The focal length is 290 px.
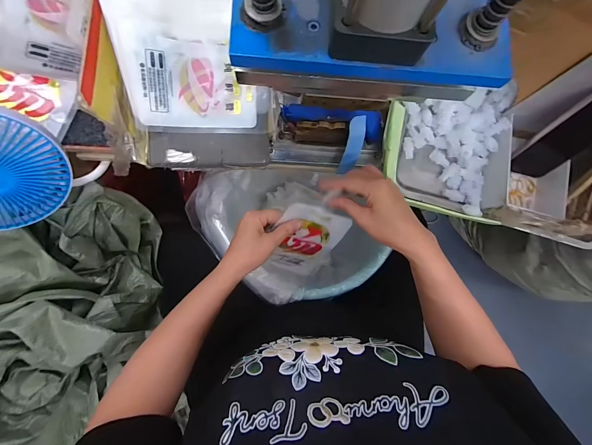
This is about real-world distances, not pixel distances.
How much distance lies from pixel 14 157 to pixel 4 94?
0.109m

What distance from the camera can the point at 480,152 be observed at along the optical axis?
17.75 inches

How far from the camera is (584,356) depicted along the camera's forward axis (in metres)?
1.225

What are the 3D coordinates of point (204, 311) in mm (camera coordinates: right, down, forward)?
(-112, 109, 356)

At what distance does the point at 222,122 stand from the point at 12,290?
15.48 inches

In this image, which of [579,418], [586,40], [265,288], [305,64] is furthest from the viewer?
[579,418]

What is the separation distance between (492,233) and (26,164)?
1.158m

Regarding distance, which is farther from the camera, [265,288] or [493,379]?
[265,288]

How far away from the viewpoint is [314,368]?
0.276 meters

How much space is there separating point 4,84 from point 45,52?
11.2 centimetres

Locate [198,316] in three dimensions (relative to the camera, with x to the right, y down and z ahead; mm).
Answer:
(-117, 113, 351)

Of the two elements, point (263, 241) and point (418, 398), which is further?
point (263, 241)

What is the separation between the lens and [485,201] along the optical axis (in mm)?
441

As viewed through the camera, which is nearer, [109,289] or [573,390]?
[109,289]

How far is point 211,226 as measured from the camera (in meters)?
0.555

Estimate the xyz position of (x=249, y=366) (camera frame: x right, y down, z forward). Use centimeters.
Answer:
(-4.3, 13.5, 27.3)

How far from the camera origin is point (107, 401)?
318 mm

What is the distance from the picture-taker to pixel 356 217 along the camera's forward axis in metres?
0.365

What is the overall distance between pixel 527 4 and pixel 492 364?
0.398 meters

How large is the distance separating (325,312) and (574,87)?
46.8 centimetres

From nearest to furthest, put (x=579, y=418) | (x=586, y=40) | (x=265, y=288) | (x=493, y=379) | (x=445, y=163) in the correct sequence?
(x=586, y=40)
(x=493, y=379)
(x=445, y=163)
(x=265, y=288)
(x=579, y=418)

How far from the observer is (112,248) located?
551 mm

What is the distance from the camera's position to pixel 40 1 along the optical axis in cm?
35.3
